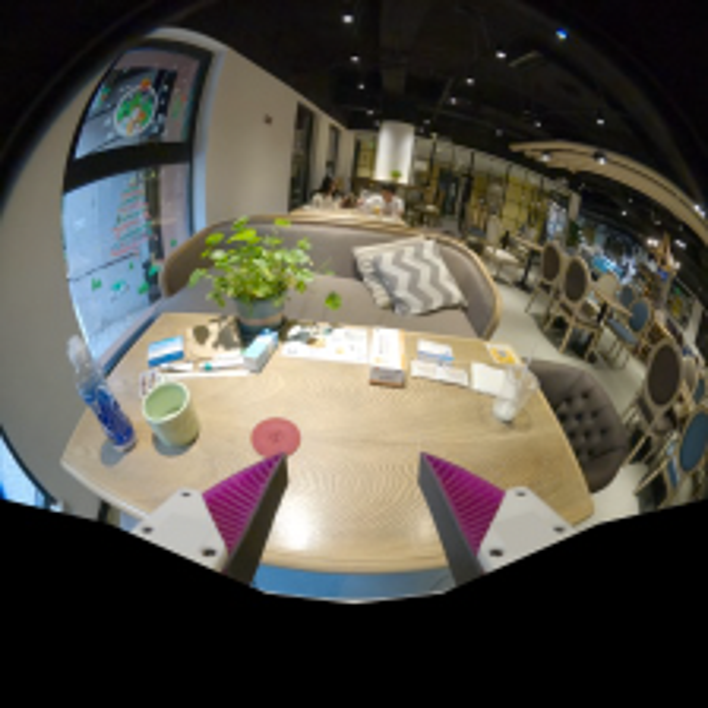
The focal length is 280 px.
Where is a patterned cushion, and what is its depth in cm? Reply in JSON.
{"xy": [412, 273], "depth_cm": 136.9}
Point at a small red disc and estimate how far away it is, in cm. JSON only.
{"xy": [276, 434], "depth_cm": 47.0}
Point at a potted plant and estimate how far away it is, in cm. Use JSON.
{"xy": [254, 276], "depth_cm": 58.7}
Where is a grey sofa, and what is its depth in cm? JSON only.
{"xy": [327, 251], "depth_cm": 160.1}
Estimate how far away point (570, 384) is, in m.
0.846
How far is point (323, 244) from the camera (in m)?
1.588
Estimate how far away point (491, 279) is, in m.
1.268
